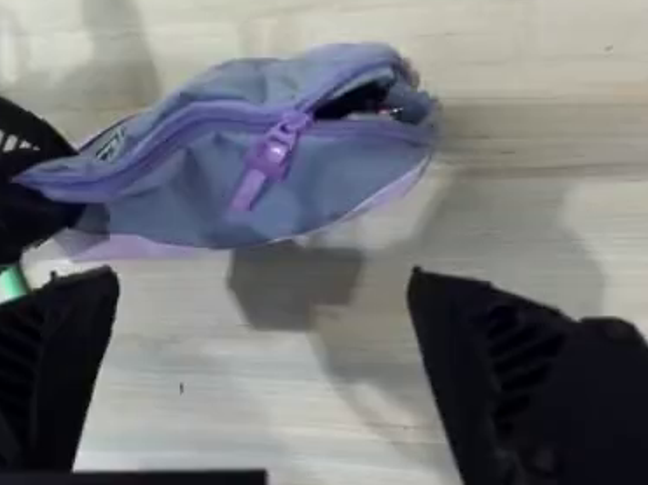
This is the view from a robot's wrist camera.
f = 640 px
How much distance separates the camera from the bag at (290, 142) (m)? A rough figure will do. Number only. 0.27
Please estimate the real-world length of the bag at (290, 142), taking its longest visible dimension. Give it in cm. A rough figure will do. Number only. 17
